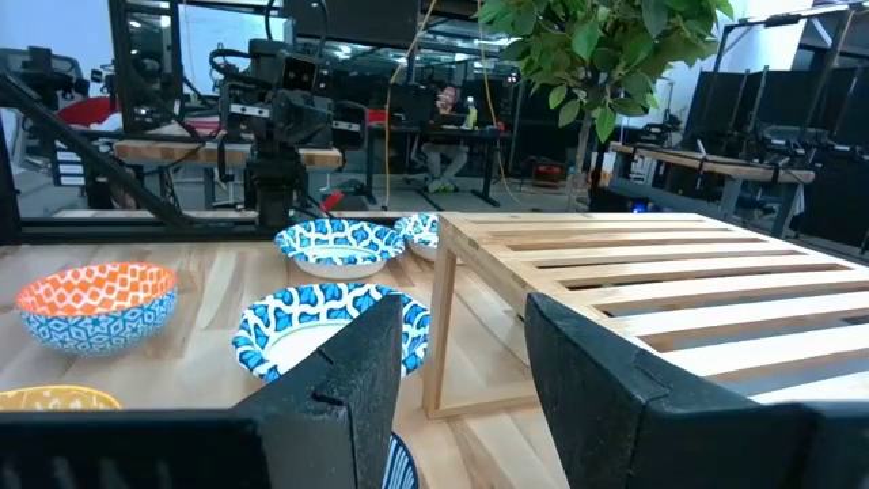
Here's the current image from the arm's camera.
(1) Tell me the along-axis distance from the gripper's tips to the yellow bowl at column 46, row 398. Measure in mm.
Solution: 121 mm
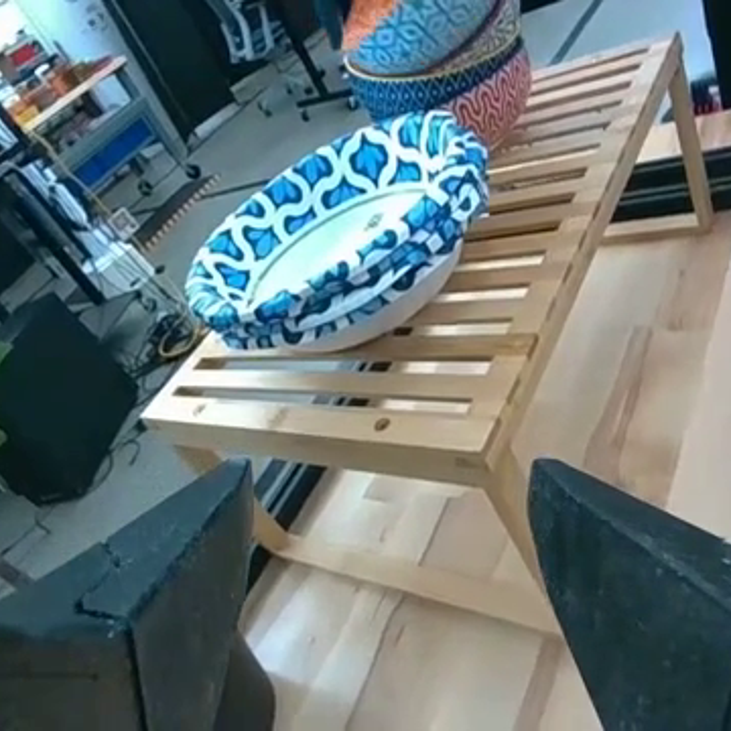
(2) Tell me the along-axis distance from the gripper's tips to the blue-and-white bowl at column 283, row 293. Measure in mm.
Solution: 209 mm
